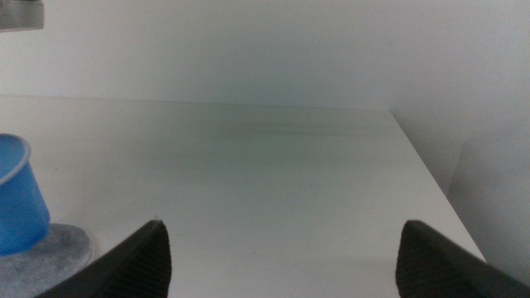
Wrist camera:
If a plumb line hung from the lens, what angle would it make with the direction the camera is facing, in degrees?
roughly 62°
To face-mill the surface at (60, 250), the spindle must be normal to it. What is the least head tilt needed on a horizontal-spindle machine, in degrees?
roughly 87°
